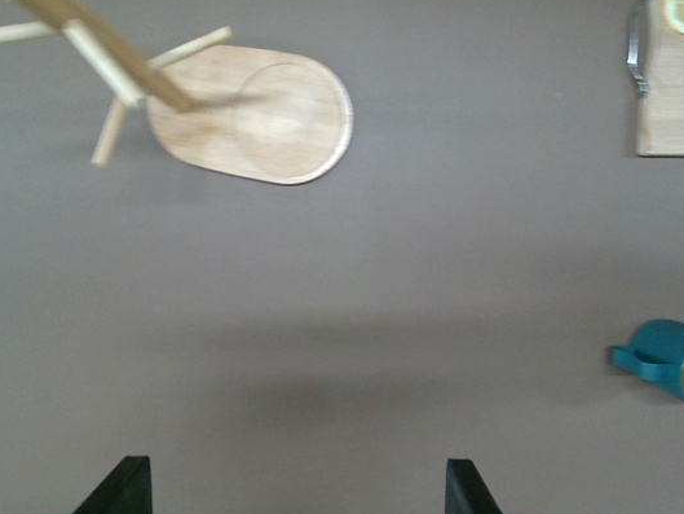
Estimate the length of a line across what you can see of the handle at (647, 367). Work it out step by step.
Real span ≈ 7.0 cm
Edges: (612, 351), (673, 379)
Span in pixels = √((673 − 612)² + (379 − 351)²) = 67 px
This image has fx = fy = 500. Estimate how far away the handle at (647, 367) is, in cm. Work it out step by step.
Depth = focal length × real span / span in pixels = 500 × 7.0 / 67 = 52.2 cm
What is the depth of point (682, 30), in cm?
50.9
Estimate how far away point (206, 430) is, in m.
0.588
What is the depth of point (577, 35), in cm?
52.8
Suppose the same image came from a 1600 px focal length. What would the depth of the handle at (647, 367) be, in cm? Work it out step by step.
Depth = focal length × real span / span in pixels = 1600 × 7.0 / 67 = 167.2 cm
